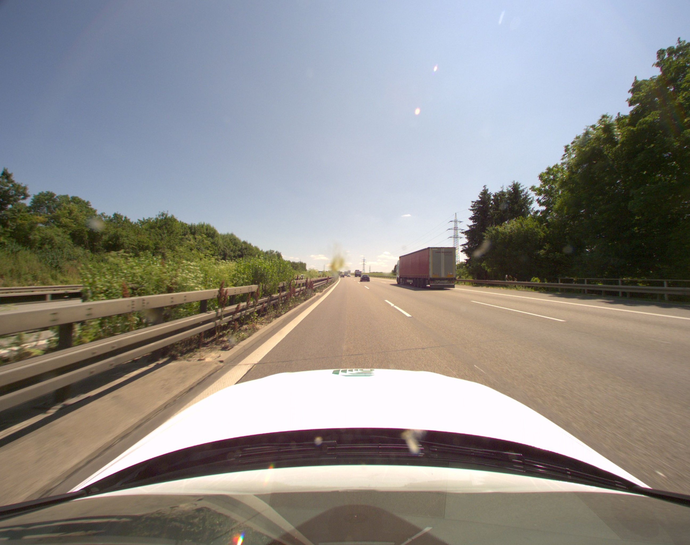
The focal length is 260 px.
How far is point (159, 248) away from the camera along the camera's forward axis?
132 feet

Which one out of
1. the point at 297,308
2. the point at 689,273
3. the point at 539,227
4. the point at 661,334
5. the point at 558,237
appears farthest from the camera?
the point at 539,227

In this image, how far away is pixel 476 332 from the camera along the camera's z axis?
22.2 feet

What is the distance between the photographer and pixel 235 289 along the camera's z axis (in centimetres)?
658

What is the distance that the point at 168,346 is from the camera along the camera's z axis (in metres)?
3.89

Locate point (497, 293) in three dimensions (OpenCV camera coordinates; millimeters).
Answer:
(11257, 1666, 19738)

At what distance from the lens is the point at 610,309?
34.2 ft

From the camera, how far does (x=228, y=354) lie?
4.71 meters

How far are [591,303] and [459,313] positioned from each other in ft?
27.1

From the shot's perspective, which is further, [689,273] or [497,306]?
[689,273]

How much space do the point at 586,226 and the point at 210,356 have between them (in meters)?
27.2

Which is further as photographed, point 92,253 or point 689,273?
point 92,253

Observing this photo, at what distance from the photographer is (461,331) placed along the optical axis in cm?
680

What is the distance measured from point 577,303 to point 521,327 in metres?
8.21

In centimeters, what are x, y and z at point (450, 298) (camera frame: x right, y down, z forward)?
(611, 168, 1564)

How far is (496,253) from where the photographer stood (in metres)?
28.9

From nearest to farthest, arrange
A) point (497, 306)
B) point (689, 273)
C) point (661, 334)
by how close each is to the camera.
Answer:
point (661, 334)
point (497, 306)
point (689, 273)

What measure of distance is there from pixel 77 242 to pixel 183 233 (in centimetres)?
1887

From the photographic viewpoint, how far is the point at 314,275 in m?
28.5

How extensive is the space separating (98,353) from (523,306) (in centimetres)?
1399

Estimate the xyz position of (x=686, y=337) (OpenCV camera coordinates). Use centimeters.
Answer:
(775, 152, 595)

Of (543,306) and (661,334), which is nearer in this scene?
(661,334)

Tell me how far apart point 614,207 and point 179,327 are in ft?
85.3
